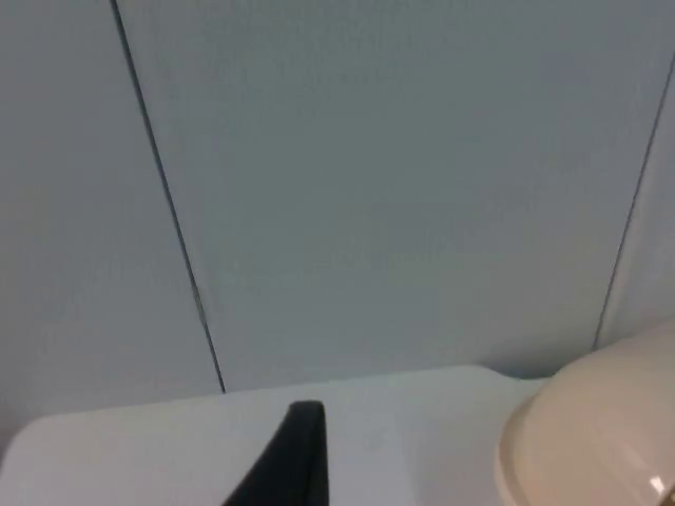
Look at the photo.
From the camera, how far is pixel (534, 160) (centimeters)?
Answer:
53.8 cm.
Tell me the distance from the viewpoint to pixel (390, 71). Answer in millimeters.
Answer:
Looks like 470 mm.
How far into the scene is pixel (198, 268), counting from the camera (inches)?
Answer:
Roughly 22.5 in.
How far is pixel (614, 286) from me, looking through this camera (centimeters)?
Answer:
64.4 cm.
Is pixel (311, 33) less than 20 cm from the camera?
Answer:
No
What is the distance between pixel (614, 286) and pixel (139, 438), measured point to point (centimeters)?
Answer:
Roughly 49.7 cm in a straight line.
